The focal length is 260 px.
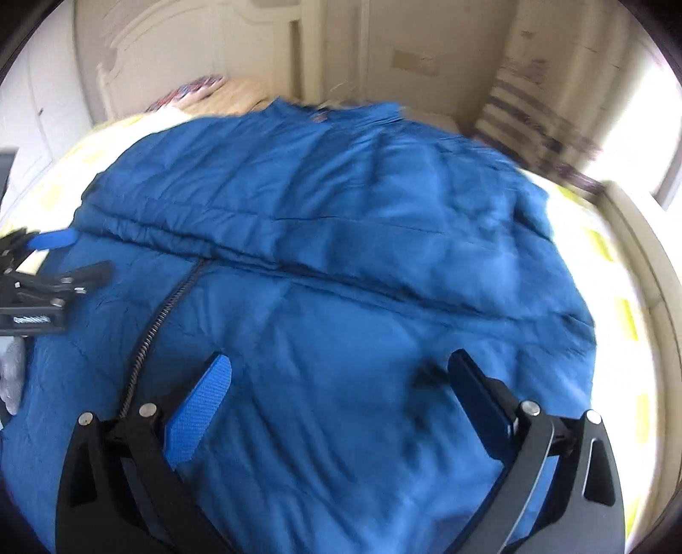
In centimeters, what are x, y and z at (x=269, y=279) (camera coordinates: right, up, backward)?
(-3.9, 0.1, -14.1)

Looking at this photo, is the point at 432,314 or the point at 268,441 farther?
the point at 432,314

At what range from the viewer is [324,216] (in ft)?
0.447

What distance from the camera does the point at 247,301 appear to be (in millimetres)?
134

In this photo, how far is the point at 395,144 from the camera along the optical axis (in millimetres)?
172

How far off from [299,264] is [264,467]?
0.100 meters

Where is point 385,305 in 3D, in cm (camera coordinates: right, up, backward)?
(2.3, -1.3, -13.2)

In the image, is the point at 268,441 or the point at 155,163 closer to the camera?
the point at 268,441

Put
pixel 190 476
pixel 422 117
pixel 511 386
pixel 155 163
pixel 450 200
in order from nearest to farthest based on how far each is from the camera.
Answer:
pixel 190 476 < pixel 511 386 < pixel 450 200 < pixel 155 163 < pixel 422 117

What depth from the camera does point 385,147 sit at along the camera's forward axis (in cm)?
16.9

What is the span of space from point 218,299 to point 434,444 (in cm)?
13.2

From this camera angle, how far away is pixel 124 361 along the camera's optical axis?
11.2 centimetres

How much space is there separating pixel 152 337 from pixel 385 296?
0.437 feet

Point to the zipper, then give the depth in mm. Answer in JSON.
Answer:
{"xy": [157, 323], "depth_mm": 126}

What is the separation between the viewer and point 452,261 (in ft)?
0.386

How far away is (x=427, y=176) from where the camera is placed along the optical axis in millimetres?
145

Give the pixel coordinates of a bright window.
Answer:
(665, 127)

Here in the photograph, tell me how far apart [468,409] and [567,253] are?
22.8 centimetres

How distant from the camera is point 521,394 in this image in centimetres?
10.4
